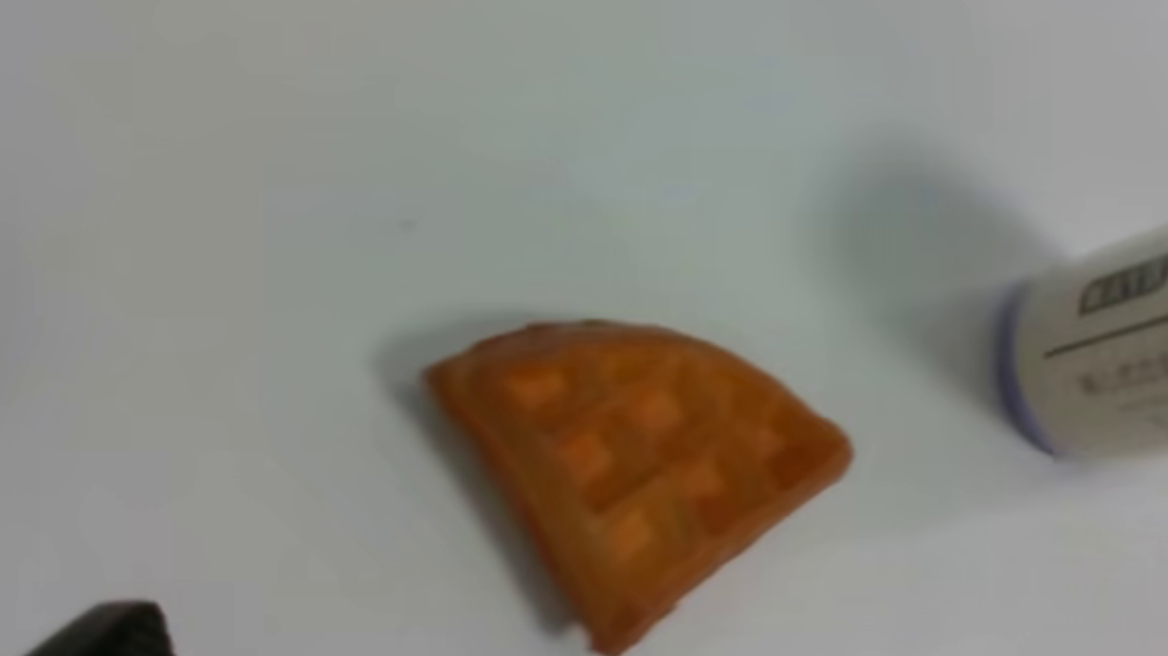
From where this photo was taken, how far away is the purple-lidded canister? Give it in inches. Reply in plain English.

The camera depth at the purple-lidded canister is 12.6 in.

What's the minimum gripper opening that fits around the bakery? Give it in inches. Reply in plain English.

The true width of the bakery is 2.8 in.

